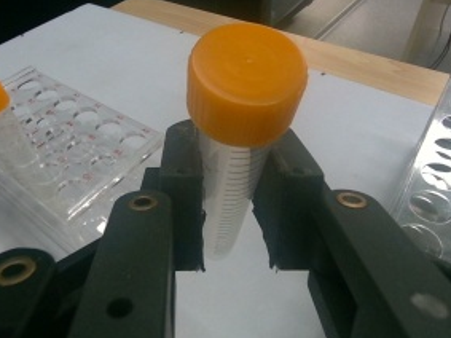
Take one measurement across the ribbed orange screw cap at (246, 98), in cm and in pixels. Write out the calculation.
Actual span ≈ 2.3 cm
Opposite edges: (244, 146), (250, 25)
Span in the image = √((250 − 244)² + (146 − 25)²) = 121 px
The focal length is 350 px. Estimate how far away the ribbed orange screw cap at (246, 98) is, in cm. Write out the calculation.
Depth = focal length × actual span / span in the image = 350 × 2.3 / 121 = 6.7 cm
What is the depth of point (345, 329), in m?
0.064
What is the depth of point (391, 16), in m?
1.926
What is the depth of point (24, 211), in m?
0.273
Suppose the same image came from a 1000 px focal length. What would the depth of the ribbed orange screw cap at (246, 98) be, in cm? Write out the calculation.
Depth = focal length × actual span / span in the image = 1000 × 2.3 / 121 = 19.0 cm
